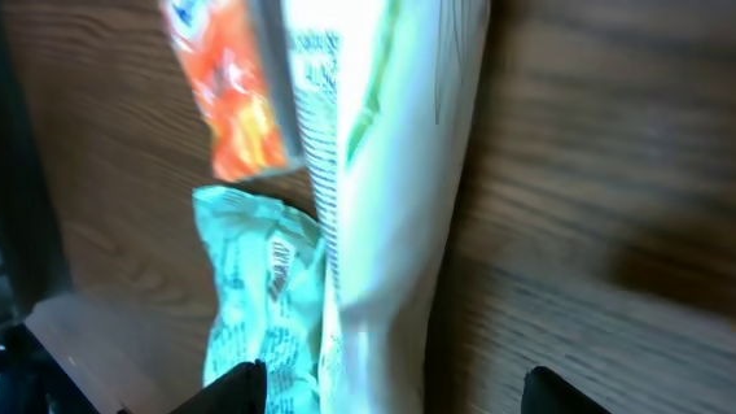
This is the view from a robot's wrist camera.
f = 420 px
Estimate depth: the teal packet @ (259, 234). Tell me briefly. About 173 millimetres from the camera.
what sideways move puts the gripper in line with the teal packet @ (259, 234)? Tell me briefly. Maybe 56 millimetres to the left.
how do i move the hand so it points straight at the white tube @ (386, 53), left/right and up/down
Answer in a sentence. Go 2 millimetres to the left and 69 millimetres up.
What forward advance puts the fingertips level with the white tube @ (386, 53)? Tell me briefly. About 21 millimetres along the axis.
